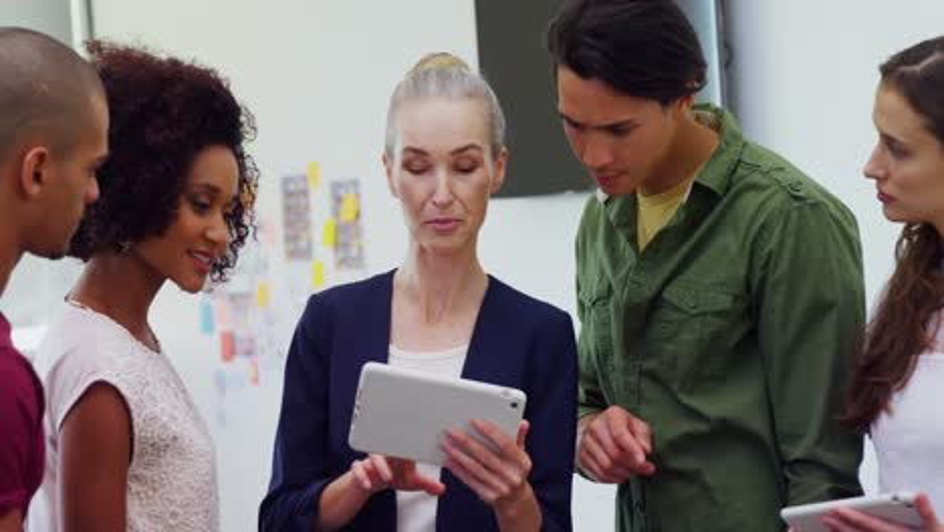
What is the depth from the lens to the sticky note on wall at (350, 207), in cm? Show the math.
Edge pixels: (348, 192), (348, 222)
Actual size across the view ≈ 9.8 cm
Size in the image = 222 - 192 = 30 px
Focal length ≈ 1350 px
Distance = focal length · actual size / size in the image = 1350 · 9.8 / 30 = 441.0 cm
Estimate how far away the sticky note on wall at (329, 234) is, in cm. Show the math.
Edge pixels: (329, 216), (329, 247)
Actual size across the view ≈ 10.4 cm
Size in the image = 247 - 216 = 31 px
Distance = focal length · actual size / size in the image = 1350 · 10.4 / 31 = 452.9 cm
